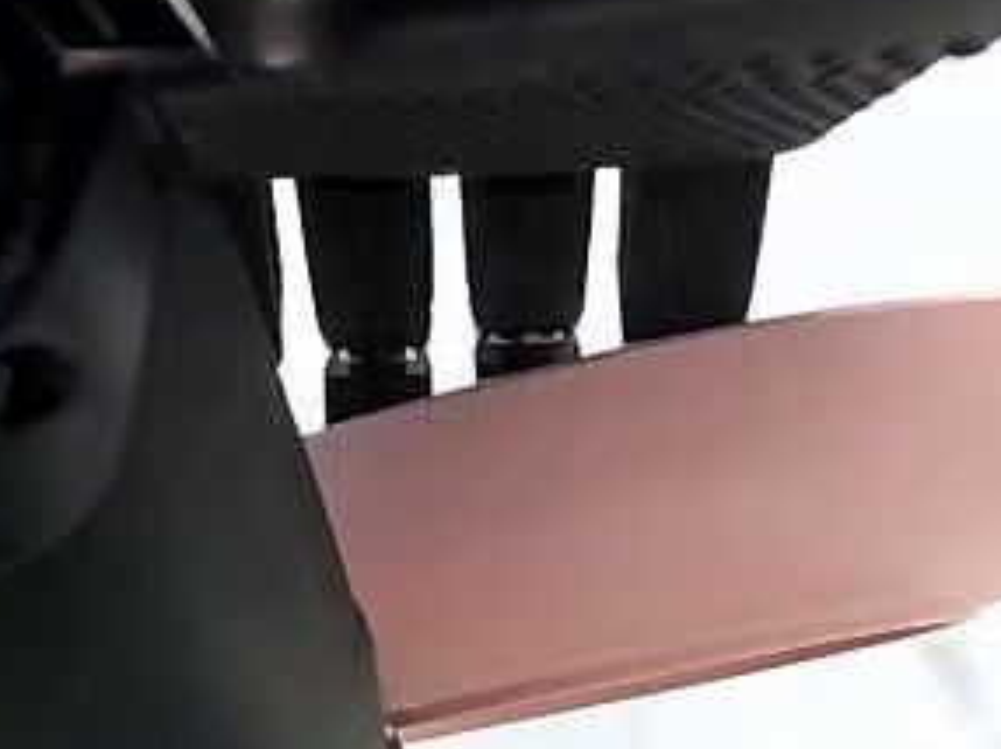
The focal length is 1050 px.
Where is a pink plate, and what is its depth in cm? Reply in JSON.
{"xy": [768, 495], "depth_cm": 9.3}
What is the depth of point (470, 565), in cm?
9.2
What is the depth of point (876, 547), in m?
0.095
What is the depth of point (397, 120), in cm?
7.1
